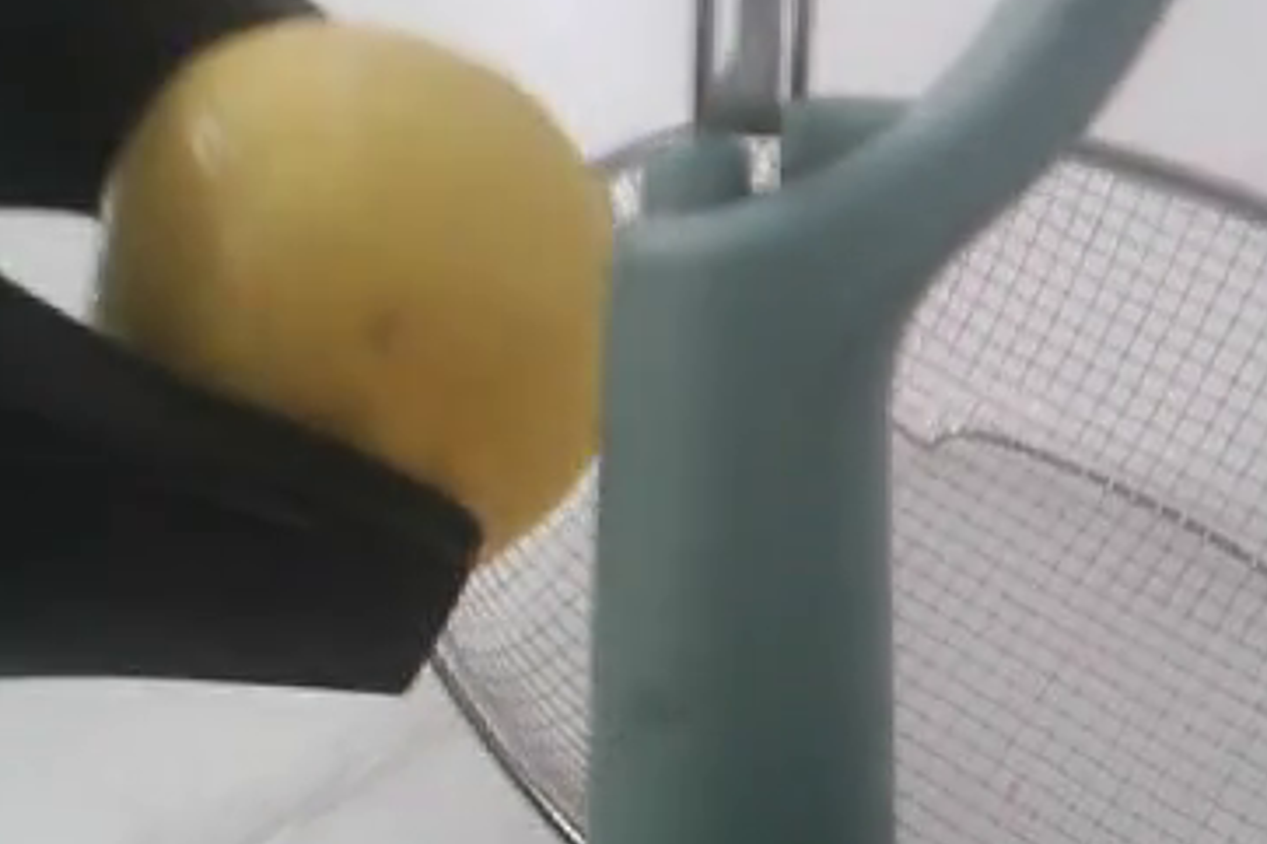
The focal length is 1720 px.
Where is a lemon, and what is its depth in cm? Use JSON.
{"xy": [355, 239], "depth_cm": 13.7}
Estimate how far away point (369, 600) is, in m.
0.139
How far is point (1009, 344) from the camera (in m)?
0.425
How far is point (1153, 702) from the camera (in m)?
0.402
